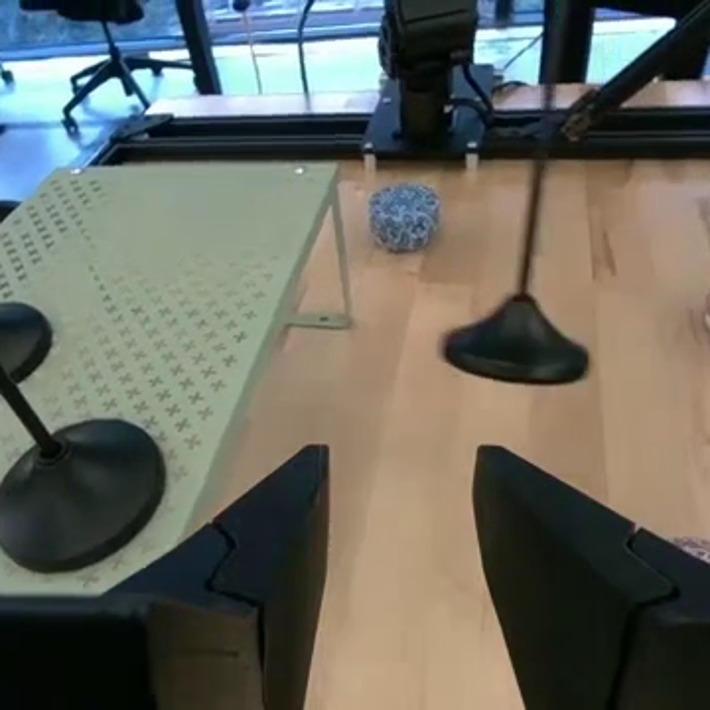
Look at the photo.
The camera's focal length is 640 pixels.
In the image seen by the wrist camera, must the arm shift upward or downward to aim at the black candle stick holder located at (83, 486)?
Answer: In the camera picture, the jaws need to travel toward the black candle stick holder located at (83, 486) by going down.
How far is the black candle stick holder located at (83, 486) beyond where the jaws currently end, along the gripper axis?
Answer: The fingertips would draw even with the black candle stick holder located at (83, 486) after a forward move of 0.114 meters.
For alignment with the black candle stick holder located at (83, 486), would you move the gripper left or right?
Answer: For alignment with the black candle stick holder located at (83, 486), the direction of travel is left.
